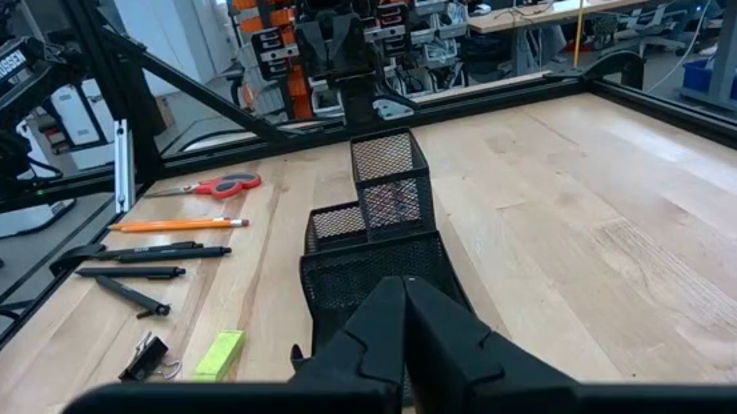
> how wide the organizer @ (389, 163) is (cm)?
It measures about 4.8 centimeters.
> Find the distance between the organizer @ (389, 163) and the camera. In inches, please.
It's about 12.9 inches away.
